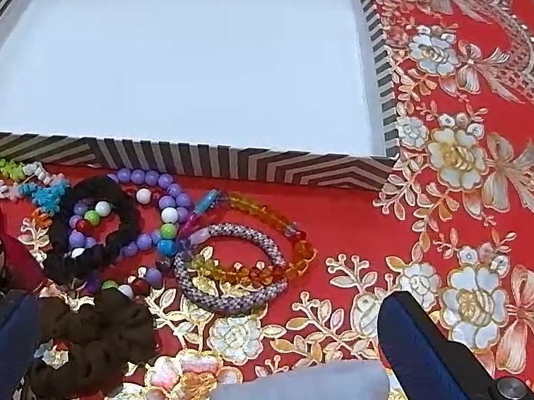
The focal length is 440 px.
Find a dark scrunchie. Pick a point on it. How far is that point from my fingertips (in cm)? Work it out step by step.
Where the fingertips would meet: pixel (206, 295), depth: about 12.9 cm
Dark scrunchie: pixel (63, 269), depth: about 23.4 cm
Forward = object depth - fingertip depth = 23.4 - 12.9 = 10.5 cm
Right of the fingertips: about -8.0 cm
Down from the fingertips: about 1.6 cm
Total distance = sqrt(forward^2 + right^2 + down^2) = sqrt(10.5^2 + (-8.0)^2 + 1.6^2) = 13.3 cm
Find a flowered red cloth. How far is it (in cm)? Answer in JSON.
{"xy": [502, 218], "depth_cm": 24.0}
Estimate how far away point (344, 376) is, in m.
0.169
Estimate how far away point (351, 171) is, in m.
0.243
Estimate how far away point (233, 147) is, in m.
0.239
